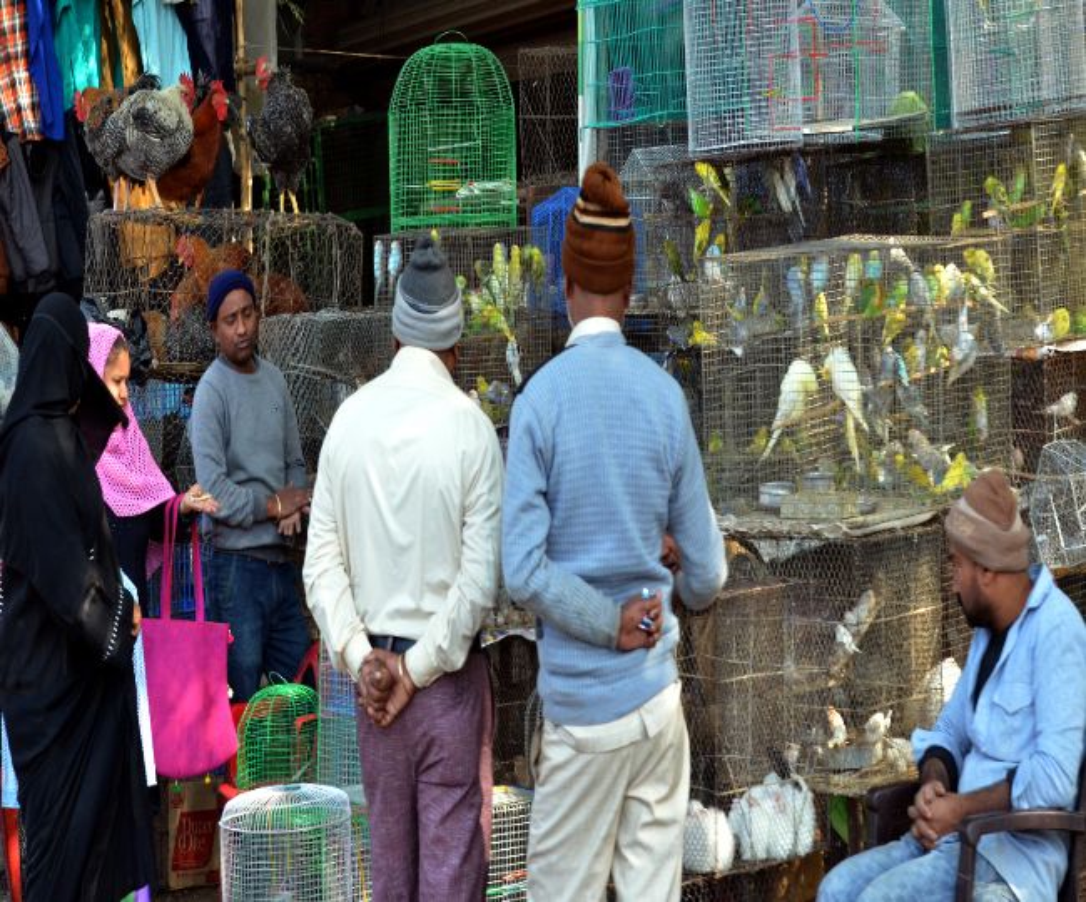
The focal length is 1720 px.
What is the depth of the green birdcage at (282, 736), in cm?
566.8
